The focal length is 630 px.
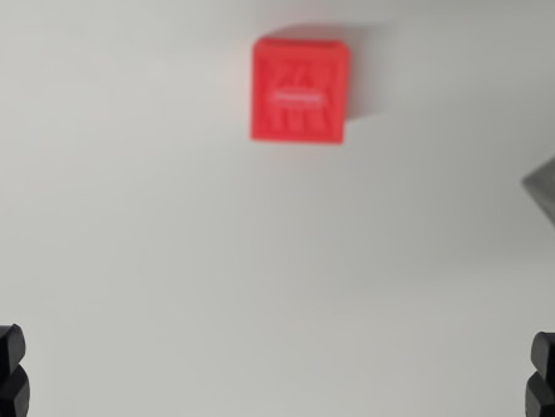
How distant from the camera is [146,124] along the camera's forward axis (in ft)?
1.368

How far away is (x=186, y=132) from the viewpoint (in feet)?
1.369

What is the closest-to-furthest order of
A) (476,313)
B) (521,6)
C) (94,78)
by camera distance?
(521,6)
(94,78)
(476,313)

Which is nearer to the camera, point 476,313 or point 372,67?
point 372,67

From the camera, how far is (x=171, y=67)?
1.325 feet

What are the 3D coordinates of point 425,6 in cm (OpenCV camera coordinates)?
(9.1, -12.4, 38.5)

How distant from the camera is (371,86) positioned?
40.2 centimetres

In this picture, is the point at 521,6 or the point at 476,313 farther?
the point at 476,313

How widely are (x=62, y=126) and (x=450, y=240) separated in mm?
270

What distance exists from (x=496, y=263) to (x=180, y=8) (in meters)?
0.270

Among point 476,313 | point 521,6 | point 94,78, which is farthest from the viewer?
point 476,313

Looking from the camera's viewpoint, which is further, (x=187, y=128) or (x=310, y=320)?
(x=310, y=320)

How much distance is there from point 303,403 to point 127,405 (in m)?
0.131

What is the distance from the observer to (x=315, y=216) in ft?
1.420

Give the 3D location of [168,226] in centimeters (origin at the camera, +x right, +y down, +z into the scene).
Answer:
(-7.5, 1.2, 44.0)

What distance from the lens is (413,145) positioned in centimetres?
41.3

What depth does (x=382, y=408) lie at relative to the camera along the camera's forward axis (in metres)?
0.481

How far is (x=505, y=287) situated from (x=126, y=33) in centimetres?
30.6

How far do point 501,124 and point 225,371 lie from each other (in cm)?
26.1

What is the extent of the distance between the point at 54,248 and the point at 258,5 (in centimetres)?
21.7

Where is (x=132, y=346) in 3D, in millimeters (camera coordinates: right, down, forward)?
(-105, 100, 472)

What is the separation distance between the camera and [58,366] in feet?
1.572

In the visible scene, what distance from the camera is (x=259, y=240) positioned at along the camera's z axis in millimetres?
441
